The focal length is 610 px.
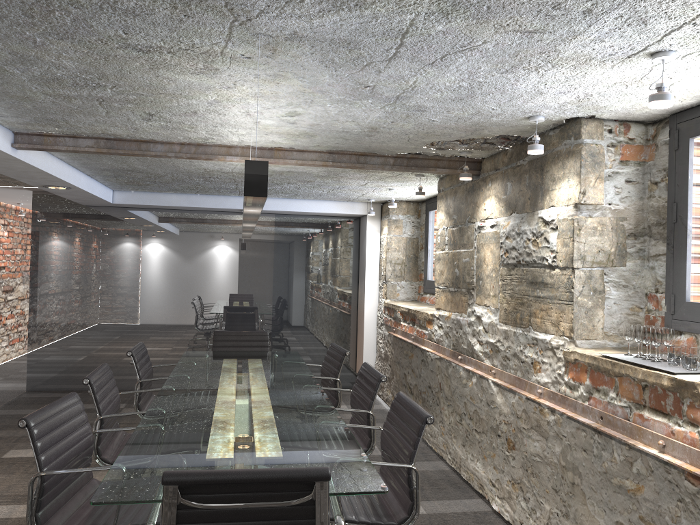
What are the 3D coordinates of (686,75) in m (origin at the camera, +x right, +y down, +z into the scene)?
(1.22, -0.68, 2.21)

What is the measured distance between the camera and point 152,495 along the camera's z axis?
1843 mm

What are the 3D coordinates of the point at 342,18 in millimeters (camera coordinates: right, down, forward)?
(-23, -716, 1781)

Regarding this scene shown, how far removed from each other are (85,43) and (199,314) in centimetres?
501

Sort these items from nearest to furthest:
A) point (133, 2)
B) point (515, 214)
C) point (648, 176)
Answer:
point (133, 2)
point (648, 176)
point (515, 214)

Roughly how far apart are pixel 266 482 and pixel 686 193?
2.13 metres

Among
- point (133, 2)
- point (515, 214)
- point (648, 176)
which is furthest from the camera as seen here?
point (515, 214)

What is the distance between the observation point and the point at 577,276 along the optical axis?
2.84 meters

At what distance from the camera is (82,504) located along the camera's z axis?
2.47m

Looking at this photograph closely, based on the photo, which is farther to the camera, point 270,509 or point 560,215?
point 560,215

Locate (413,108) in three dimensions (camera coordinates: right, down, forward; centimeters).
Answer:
(29, -70, 276)

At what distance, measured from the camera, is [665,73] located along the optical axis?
219 centimetres

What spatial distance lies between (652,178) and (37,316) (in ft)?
20.0

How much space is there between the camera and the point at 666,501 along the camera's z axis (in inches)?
85.9

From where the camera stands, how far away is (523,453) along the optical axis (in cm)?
323

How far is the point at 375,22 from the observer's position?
1802 mm

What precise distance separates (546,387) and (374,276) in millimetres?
3834

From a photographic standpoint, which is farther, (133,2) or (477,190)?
(477,190)

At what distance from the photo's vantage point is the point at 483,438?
379 cm

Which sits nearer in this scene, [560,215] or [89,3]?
[89,3]

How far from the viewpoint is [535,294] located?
319 cm

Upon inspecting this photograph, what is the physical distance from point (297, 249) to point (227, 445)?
4.70 meters

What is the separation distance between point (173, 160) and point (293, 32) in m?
2.69
